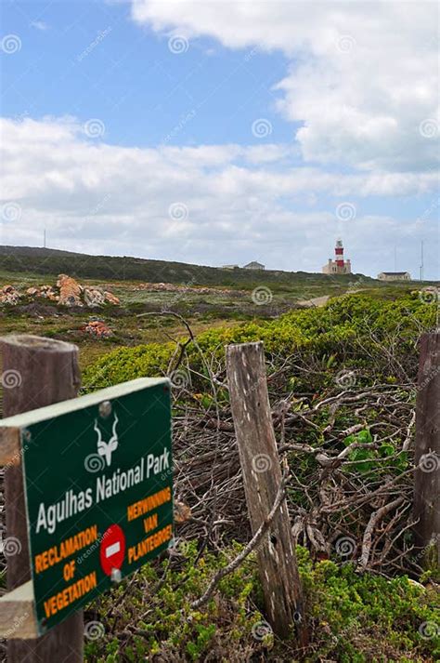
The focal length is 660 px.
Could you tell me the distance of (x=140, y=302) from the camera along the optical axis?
92.0ft

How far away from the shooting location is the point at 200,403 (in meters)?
5.64

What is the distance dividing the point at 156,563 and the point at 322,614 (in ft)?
3.01

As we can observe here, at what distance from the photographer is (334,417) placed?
16.8 ft

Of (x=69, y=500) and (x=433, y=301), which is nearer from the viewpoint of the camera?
(x=69, y=500)

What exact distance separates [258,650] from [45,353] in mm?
1705

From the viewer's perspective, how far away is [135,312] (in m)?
24.7

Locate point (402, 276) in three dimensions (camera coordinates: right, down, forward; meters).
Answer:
(18.55, -5.57, 67.19)

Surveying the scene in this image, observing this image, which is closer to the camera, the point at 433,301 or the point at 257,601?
the point at 257,601

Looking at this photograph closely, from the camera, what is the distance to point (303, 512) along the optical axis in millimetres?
4031

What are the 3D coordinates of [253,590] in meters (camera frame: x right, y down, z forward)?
(0.16, 1.21, 3.09)

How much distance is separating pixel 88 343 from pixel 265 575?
14827 millimetres

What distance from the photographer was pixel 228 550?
3.35 metres

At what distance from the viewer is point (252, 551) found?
3.25 m

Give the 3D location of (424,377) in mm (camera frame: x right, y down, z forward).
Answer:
(1358, 302, 4383)

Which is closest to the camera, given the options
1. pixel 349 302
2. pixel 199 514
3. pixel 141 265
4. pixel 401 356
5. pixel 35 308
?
pixel 199 514

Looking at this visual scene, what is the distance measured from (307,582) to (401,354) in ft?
14.7

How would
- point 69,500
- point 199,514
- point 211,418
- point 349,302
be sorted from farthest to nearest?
point 349,302
point 211,418
point 199,514
point 69,500

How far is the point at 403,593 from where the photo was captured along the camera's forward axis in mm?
3574

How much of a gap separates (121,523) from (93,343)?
1564 cm

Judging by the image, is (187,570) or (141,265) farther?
(141,265)

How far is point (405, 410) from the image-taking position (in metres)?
5.52

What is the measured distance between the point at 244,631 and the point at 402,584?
1.24 meters
